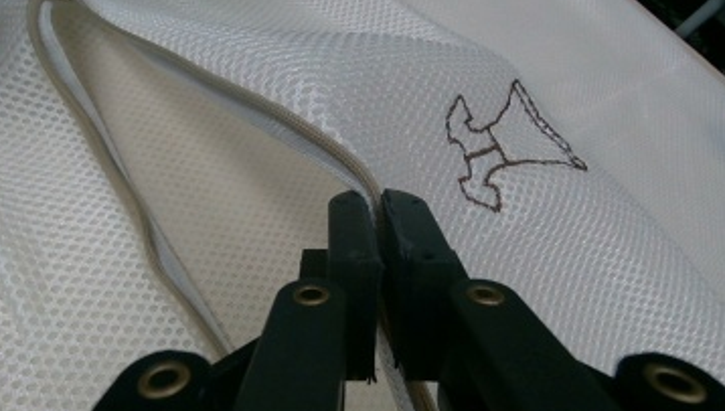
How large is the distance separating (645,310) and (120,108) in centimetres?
26.0

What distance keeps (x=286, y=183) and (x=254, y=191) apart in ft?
0.052

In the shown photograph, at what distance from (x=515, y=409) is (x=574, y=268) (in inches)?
7.28

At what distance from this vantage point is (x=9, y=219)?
6.17 inches

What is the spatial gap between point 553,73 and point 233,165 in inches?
8.85

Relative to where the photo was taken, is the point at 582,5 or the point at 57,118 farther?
the point at 582,5

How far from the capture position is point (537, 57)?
1.002ft

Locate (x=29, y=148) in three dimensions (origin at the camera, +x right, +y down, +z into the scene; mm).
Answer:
(-137, -23, 171)

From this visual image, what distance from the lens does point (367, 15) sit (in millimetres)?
272

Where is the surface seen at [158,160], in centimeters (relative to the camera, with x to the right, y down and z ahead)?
(-9.0, -2.0, 18.9)

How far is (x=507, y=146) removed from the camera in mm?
235

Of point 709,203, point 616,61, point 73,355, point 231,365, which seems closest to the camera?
point 231,365

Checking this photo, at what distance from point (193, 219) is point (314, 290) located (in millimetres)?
125

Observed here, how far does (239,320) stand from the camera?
0.168 metres

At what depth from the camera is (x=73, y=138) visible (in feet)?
0.586

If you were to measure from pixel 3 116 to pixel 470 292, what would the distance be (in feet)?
0.661

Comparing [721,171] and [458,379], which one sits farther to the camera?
[721,171]

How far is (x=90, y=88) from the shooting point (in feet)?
0.633

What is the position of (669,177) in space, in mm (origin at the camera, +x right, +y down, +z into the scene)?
(192, -18, 287)

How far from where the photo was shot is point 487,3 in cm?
31.9

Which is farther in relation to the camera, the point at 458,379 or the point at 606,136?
the point at 606,136

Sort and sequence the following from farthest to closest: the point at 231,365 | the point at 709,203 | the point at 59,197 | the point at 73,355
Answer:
the point at 709,203, the point at 59,197, the point at 73,355, the point at 231,365

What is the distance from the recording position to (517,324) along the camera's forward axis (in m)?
0.066
